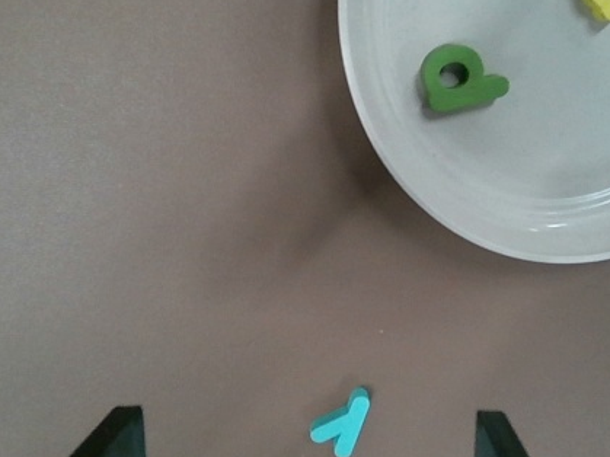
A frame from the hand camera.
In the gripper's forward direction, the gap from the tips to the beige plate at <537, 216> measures 3.3 inches.
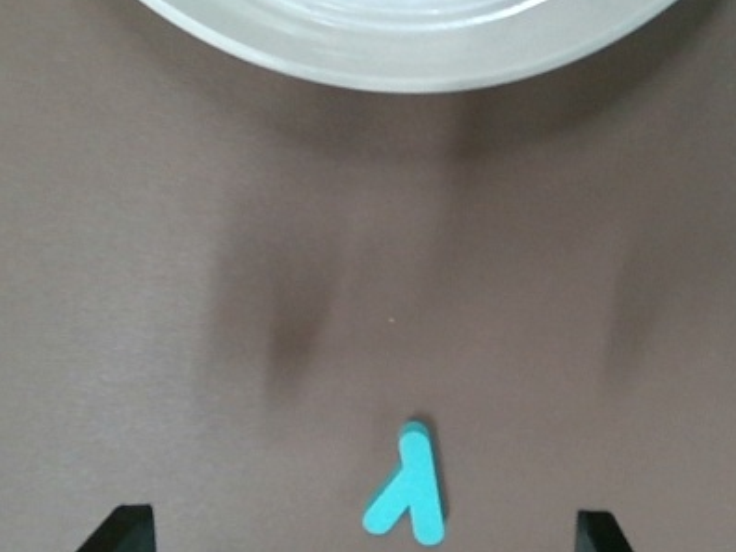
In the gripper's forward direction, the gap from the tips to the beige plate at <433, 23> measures 1.1 inches.
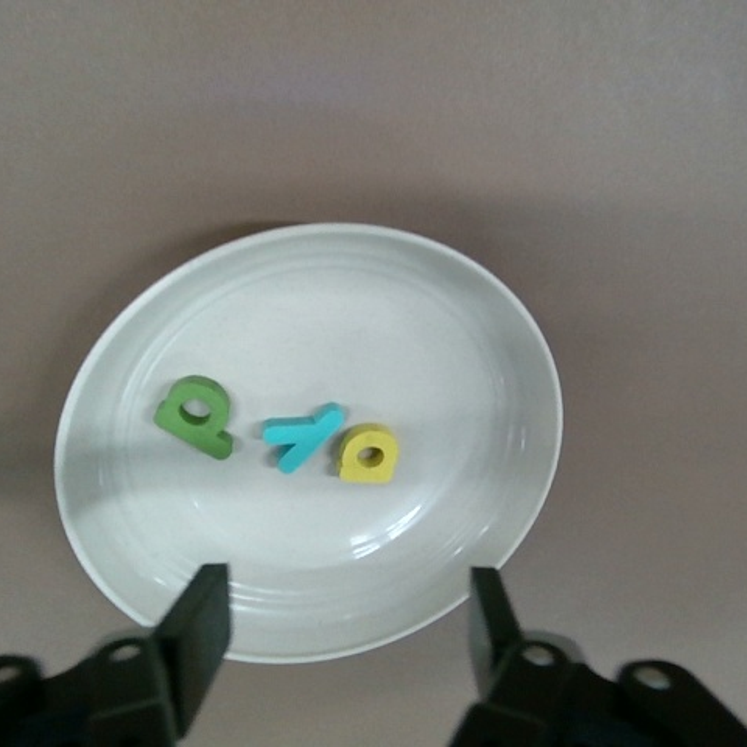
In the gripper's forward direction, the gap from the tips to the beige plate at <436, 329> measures 3.5 inches.
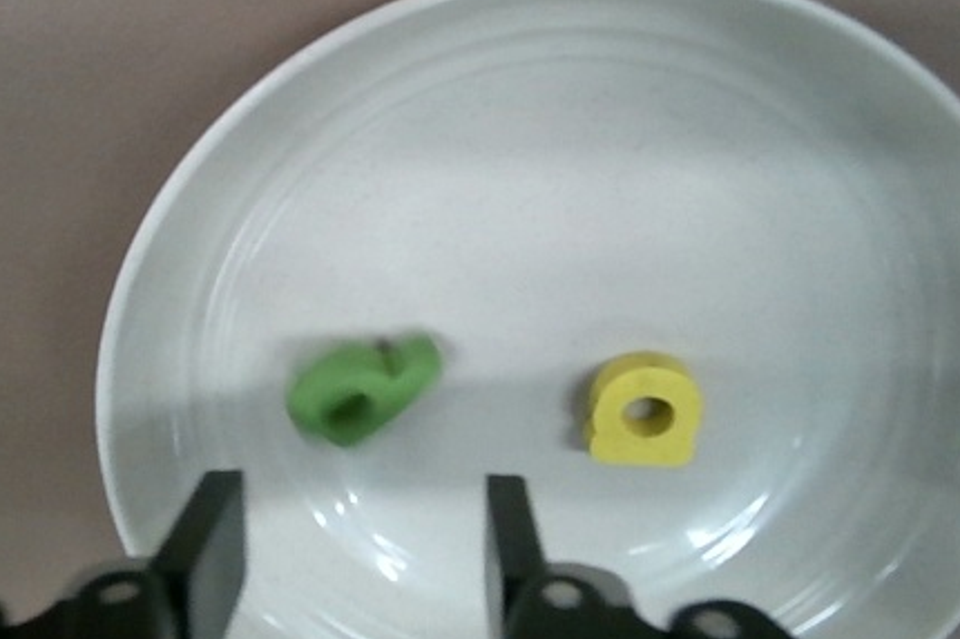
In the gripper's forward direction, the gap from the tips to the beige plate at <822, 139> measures 0.6 inches.
